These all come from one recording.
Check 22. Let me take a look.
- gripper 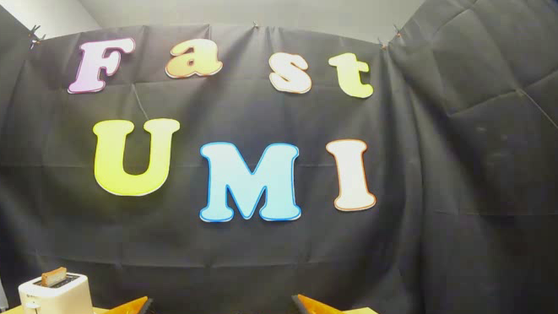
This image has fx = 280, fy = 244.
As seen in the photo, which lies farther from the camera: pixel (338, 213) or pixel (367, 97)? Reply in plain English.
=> That's pixel (367, 97).
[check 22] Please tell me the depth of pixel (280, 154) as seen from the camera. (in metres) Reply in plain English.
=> Depth: 0.941 m.
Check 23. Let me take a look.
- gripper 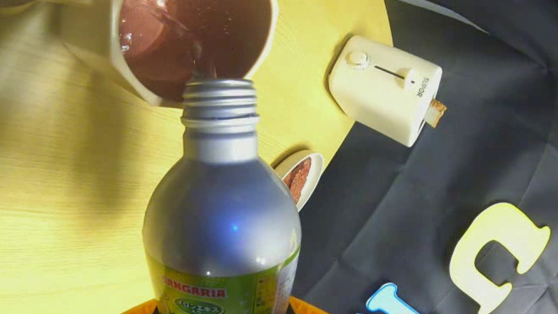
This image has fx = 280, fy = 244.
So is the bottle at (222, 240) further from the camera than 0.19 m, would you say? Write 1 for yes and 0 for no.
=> 0
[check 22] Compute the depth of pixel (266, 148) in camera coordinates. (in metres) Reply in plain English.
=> Pixel (266, 148) sits about 0.944 m away.
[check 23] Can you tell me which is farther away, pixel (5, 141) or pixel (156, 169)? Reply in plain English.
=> Pixel (156, 169) is the more distant one.
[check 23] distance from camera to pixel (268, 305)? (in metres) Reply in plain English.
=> Somewhere near 0.092 m.
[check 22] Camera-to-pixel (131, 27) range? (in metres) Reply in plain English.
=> 1.114 m.
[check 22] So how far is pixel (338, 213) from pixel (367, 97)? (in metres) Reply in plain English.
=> I'd say 0.562 m.
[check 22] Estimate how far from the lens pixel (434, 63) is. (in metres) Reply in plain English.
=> The depth is 0.916 m.
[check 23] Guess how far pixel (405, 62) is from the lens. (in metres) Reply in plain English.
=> 0.367 m, roughly.
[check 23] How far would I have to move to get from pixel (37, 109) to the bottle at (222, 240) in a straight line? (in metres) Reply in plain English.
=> Straight line: 0.194 m.
